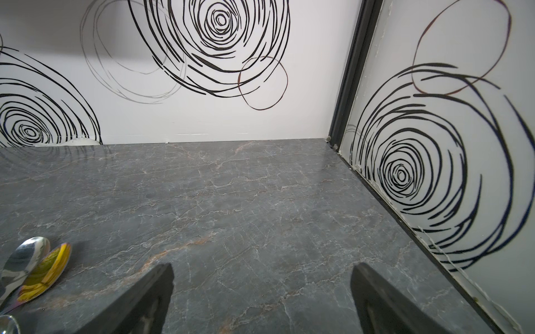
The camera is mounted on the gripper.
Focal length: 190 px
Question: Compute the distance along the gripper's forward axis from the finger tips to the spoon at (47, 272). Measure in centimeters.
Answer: Approximately 6.3 cm

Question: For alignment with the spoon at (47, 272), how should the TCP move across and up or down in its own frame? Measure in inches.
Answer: Left: 8.8 in, down: 3.5 in

